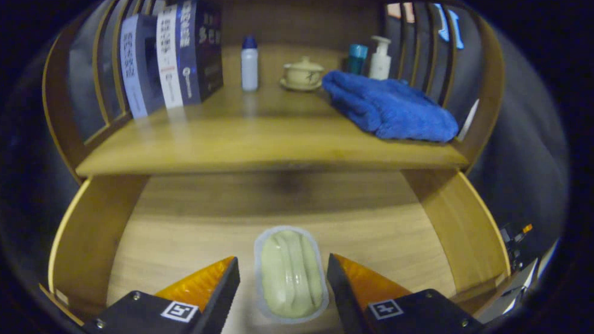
Verify: the countertop at (257, 142) has smaller depth from the camera than point (230, 159).
Answer: No
What distance is the blue towel at (389, 109) from the camera at (m)?
Answer: 0.195 m
Which object has the greater depth, point (298, 95) or point (368, 325)?
Answer: Point (298, 95)
Please identify which of the drawer at (185, 233) and point (293, 155) is nearest the camera.
Answer: Point (293, 155)
0.06 m — is point (144, 268) closer than that to the camera?
Answer: No
Report the depth value at point (295, 109). In m, please.
Answer: 0.276 m
From where this photo was taken, how far away is point (150, 132) (m)?
Answer: 0.200 m
